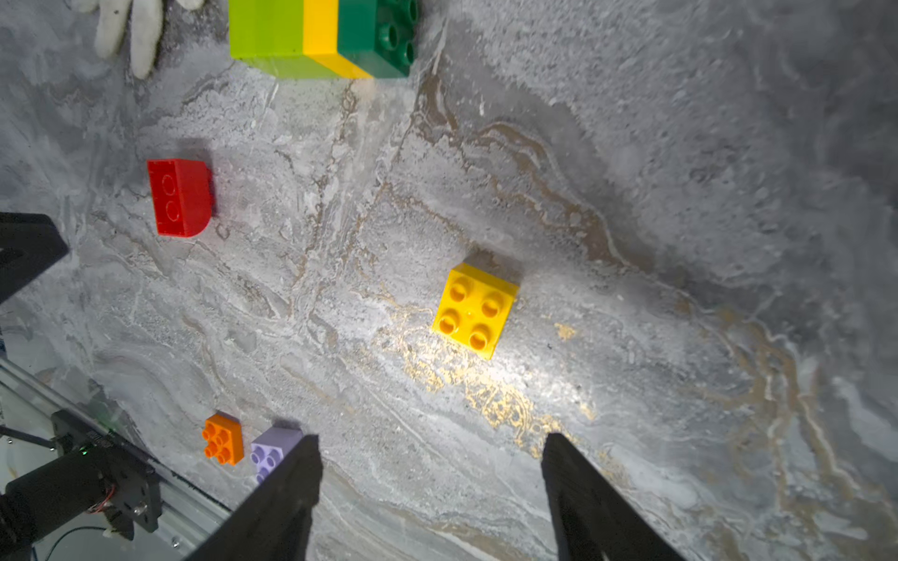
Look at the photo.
[request] Alignment to the yellow square brick @ (478, 297), two components please: lateral and vertical.
[reply] That's 1.9 cm right and 1.5 cm up.
[request] Alignment to the glove, two components please: lateral and vertical.
[reply] That's 21.0 cm left and 13.1 cm up.
[request] How far forward until the jaws are level with the glove?
[reply] 20.5 cm along the approach axis.
[request] Left or right: which way must the jaws travel to line up with the lilac brick @ (276, 441)?
[reply] Left.
[request] Please estimate how far the yellow square brick @ (478, 297) lies ahead of the gripper tips along its pointing axis.
[reply] Approx. 6.2 cm.
